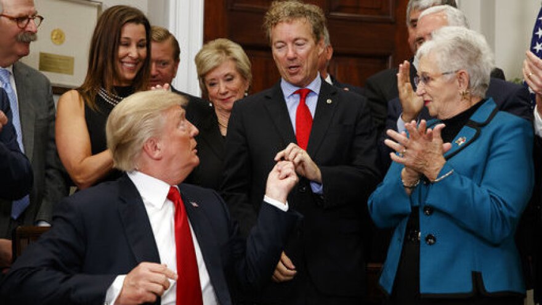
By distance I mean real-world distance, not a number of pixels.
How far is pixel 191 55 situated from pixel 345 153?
226cm

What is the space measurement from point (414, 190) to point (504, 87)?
0.77 m

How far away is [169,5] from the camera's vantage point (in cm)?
533

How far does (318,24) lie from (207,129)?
78 centimetres

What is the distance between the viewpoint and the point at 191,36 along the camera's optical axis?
17.6 ft

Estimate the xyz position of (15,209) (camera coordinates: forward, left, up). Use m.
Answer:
(3.61, 1.14, -0.25)

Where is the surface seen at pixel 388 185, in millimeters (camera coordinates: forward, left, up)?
(2990, -432, -120)

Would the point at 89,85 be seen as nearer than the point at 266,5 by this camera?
Yes

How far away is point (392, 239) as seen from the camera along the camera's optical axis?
3.06 metres

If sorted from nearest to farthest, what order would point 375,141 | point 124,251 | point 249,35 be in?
point 124,251 → point 375,141 → point 249,35

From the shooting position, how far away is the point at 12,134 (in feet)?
10.8

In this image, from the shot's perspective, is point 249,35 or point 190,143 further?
point 249,35

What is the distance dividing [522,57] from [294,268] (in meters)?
3.42

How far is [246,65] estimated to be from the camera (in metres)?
4.15

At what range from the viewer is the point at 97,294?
245cm

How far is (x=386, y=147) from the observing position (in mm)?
3527

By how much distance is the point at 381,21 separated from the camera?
5.72m

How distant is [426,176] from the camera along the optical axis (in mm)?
2848

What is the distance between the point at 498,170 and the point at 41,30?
315 cm

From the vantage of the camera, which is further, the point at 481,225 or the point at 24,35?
the point at 24,35

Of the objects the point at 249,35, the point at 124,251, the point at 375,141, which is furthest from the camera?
the point at 249,35

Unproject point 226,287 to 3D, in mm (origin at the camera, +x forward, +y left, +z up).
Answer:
(2691, 148, -447)

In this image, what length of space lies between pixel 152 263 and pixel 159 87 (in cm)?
118
